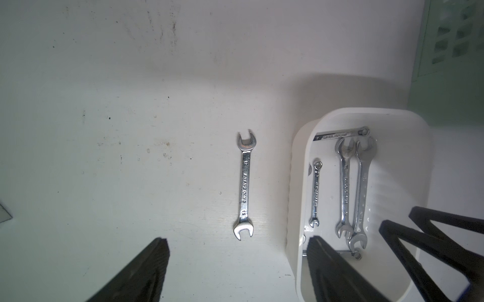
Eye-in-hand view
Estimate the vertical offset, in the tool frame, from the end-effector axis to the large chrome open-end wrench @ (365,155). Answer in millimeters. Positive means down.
40
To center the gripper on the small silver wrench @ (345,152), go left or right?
right
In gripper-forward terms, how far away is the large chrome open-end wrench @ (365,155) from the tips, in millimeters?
168
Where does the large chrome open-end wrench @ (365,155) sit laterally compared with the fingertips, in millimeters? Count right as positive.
196
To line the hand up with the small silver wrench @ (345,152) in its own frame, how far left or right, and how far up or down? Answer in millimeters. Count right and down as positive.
(162, 34)
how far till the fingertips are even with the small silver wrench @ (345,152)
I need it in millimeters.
167
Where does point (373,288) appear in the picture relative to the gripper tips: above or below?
below
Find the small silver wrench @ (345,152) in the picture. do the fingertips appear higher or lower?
lower
